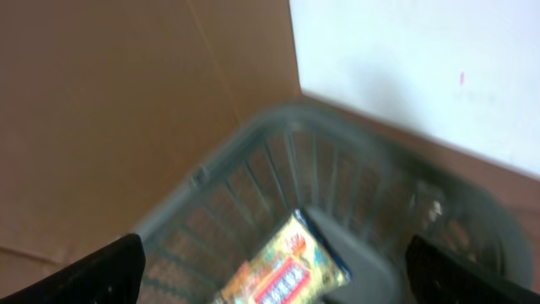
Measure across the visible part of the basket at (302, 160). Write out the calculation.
True size ≈ 33.0 cm
Edges: (163, 202), (498, 204)
Size in the image = √((498 - 163)² + (204 - 202)²) = 335 px
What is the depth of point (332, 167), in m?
0.38
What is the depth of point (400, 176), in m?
0.30
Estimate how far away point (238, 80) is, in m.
0.52
